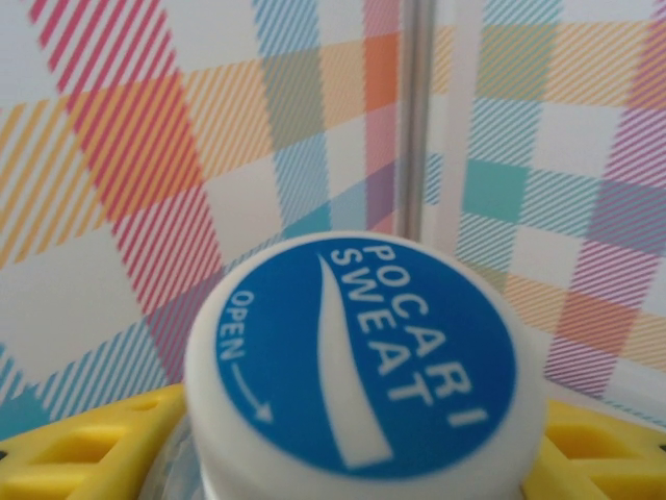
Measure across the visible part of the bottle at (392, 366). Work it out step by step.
Actual size ≈ 5.5 cm
Edges: (185, 366), (537, 366)
Size in the image = 537 - 185 = 352 px
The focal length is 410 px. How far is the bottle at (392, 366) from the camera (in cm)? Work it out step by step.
Depth = focal length · actual size / size in the image = 410 · 5.5 / 352 = 6.4 cm
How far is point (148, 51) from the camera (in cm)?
27.8
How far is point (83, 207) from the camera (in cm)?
27.2
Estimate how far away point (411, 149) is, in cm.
62.0
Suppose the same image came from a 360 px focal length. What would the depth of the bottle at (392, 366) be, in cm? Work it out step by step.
Depth = focal length · actual size / size in the image = 360 · 5.5 / 352 = 5.6 cm
